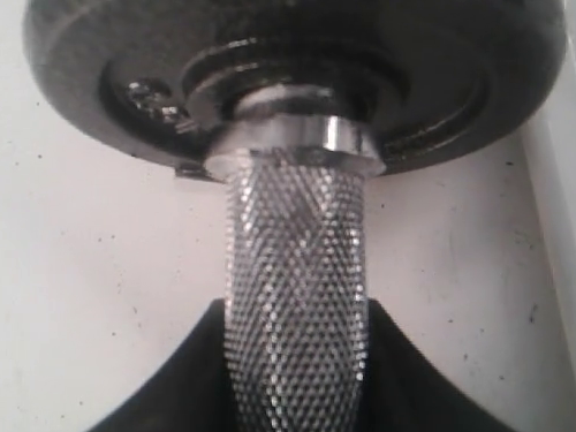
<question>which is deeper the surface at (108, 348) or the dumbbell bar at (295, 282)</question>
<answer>The surface at (108, 348).</answer>
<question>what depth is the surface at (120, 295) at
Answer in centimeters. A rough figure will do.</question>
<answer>17 centimeters.</answer>
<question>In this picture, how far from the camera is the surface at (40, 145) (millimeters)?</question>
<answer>180 millimeters.</answer>
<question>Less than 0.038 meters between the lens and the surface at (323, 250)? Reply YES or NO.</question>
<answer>NO.</answer>
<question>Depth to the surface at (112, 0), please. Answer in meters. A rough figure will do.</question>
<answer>0.07 meters.</answer>
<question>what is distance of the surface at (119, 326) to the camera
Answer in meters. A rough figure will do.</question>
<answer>0.17 meters.</answer>
